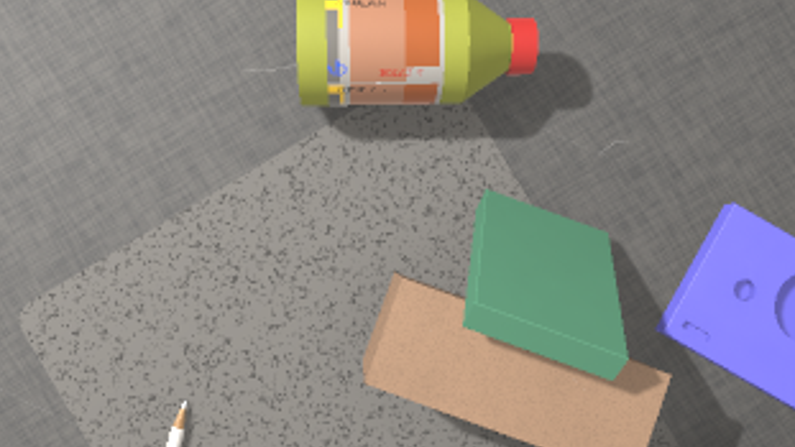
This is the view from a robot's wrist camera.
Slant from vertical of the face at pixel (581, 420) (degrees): 90
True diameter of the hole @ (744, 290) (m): 0.012
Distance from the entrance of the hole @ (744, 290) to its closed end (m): 0.006
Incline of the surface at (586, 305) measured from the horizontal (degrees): 54
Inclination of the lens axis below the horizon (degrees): 86
